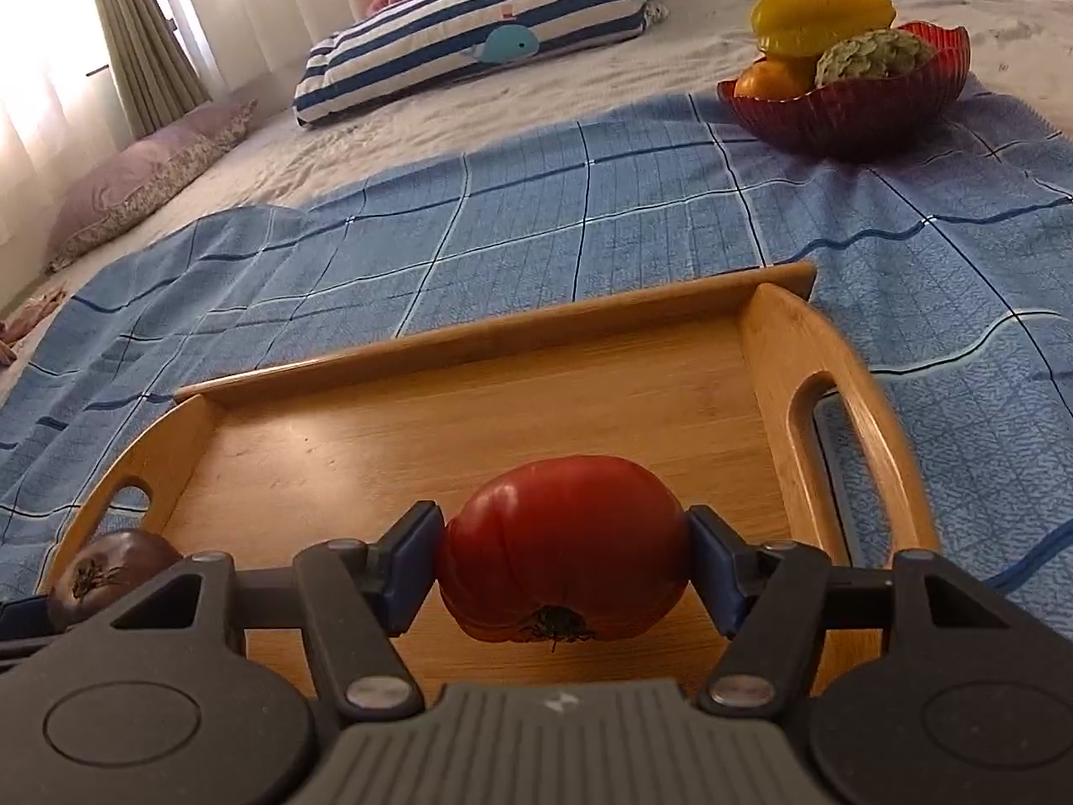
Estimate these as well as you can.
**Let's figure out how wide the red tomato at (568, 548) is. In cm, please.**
~4.9 centimeters

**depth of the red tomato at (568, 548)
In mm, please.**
~112 millimeters

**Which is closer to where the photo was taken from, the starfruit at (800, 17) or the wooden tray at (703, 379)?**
The wooden tray

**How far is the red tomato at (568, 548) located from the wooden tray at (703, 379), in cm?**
~15.6 centimeters

